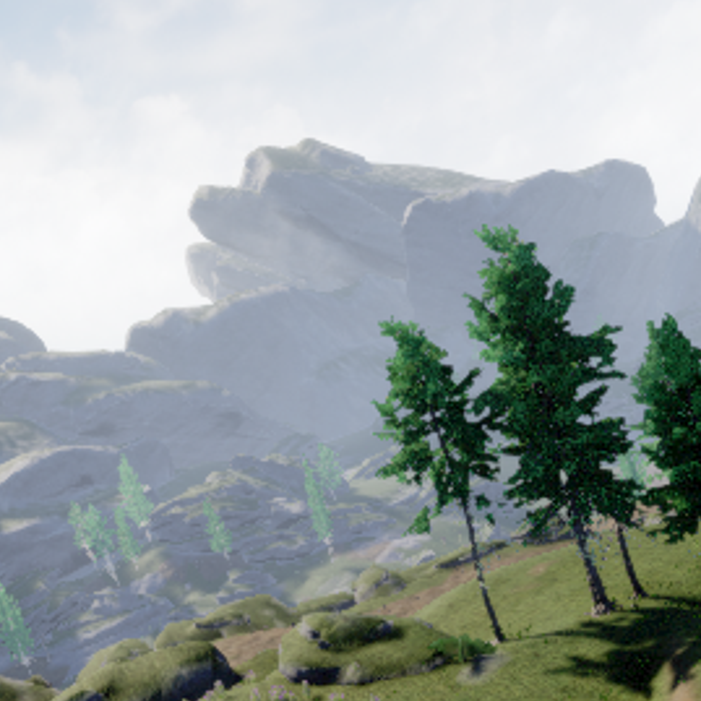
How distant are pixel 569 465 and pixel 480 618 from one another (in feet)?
37.8

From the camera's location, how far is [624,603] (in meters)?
29.7

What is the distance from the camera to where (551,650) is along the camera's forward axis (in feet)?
89.1

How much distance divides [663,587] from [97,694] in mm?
23402

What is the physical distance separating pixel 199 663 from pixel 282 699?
6915mm

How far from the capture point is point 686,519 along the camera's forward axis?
24.3 meters

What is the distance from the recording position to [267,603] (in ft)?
211

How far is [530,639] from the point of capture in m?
29.1

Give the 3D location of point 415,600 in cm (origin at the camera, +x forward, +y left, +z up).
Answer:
(6258, -472, -1943)

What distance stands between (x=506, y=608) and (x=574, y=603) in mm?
3732

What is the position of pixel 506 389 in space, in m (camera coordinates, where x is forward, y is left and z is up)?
(27.79, -5.01, -1.50)

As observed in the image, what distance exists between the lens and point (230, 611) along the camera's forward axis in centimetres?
6285

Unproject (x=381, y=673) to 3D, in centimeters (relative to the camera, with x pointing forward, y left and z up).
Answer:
(2830, -99, -1139)

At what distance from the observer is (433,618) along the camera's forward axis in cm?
3733

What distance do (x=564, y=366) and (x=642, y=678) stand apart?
9.63 m

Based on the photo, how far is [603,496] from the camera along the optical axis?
26693mm

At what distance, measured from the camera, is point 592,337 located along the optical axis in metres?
28.4
